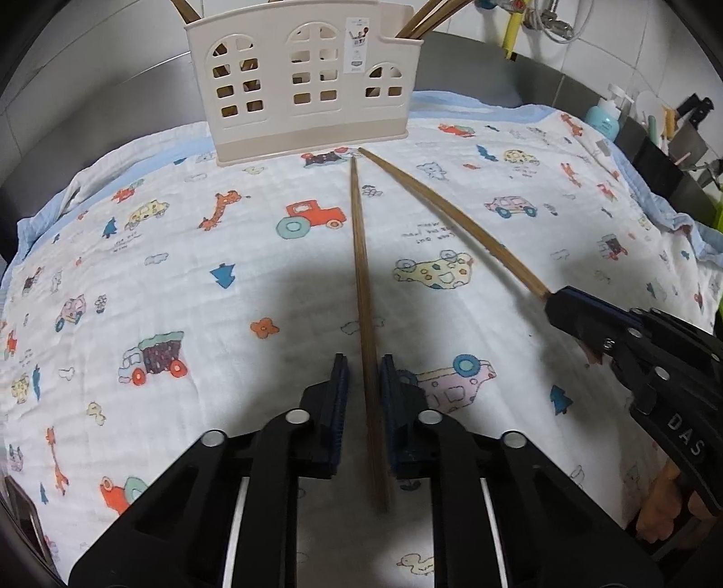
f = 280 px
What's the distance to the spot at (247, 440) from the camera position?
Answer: 3 in.
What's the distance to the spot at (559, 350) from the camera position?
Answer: 5 in.
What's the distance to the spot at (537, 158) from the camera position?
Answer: 10 in.
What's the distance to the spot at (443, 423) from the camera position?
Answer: 3 in.
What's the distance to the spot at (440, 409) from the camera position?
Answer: 5 in.
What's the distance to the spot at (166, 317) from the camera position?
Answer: 5 in.
